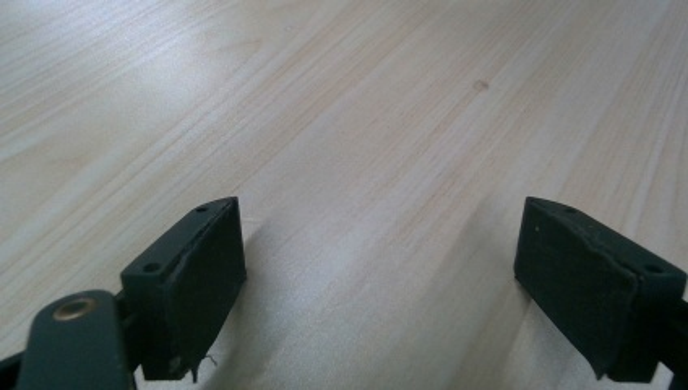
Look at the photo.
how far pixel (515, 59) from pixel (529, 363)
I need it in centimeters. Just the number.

11.8

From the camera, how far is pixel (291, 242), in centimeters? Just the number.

11.0

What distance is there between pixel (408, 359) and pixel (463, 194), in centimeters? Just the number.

5.5

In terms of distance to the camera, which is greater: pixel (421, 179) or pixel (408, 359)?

pixel (421, 179)

